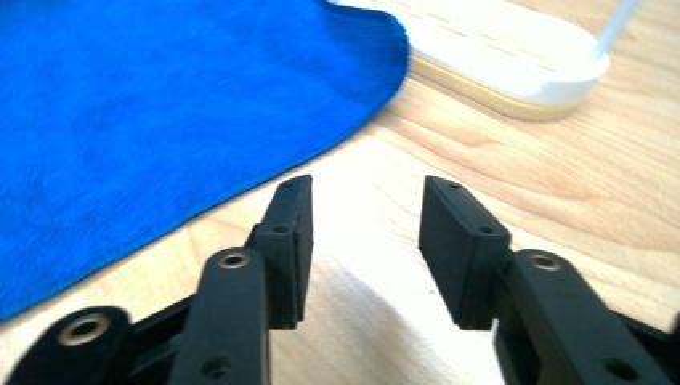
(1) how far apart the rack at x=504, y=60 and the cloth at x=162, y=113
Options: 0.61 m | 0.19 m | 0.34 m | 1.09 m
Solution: 0.19 m
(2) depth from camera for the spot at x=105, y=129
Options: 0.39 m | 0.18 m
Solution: 0.18 m
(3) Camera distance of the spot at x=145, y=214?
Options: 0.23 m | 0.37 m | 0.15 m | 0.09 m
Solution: 0.15 m
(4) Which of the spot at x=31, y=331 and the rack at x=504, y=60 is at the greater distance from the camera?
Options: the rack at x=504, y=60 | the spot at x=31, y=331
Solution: the rack at x=504, y=60
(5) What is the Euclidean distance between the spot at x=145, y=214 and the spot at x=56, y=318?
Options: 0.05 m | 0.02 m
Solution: 0.05 m
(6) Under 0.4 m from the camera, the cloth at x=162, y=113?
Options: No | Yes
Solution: Yes
